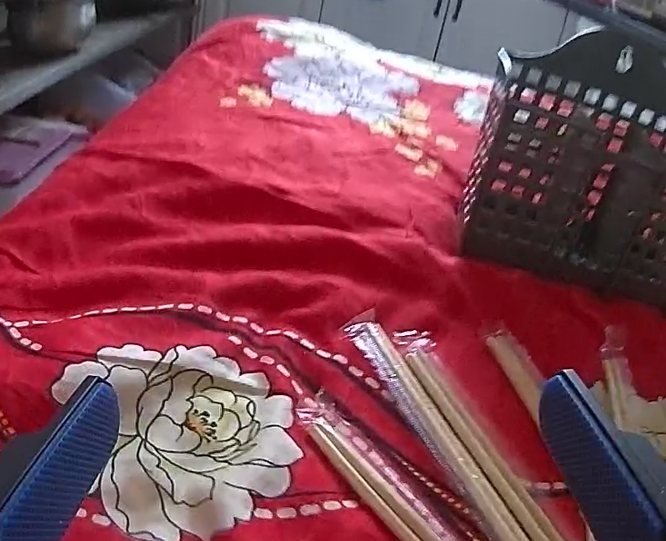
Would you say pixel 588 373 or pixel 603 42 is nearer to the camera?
pixel 588 373

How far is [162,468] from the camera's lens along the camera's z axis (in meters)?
0.171

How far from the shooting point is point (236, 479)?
167 millimetres

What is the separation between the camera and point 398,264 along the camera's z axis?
0.281 metres

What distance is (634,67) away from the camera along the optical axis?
28.5cm

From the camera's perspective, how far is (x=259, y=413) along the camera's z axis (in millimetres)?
198

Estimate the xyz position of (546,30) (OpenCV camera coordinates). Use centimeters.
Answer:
(72.4, -79.8, 148.9)

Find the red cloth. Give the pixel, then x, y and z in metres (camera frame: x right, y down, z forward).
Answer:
(199, 231), at (-0.075, -0.022, 0.284)

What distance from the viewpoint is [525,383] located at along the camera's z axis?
0.763 ft

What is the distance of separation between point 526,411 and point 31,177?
2.776ft

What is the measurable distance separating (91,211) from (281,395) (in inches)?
6.27

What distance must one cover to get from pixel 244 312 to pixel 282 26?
1.598 feet

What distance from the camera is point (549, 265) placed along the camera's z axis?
1.015 feet

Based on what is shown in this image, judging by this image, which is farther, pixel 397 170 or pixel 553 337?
pixel 397 170

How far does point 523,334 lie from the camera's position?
0.263 metres

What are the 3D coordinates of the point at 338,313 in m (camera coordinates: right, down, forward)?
(0.003, 0.021, 0.251)

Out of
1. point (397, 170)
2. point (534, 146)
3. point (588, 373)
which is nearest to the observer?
point (588, 373)

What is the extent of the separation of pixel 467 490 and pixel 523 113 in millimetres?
194
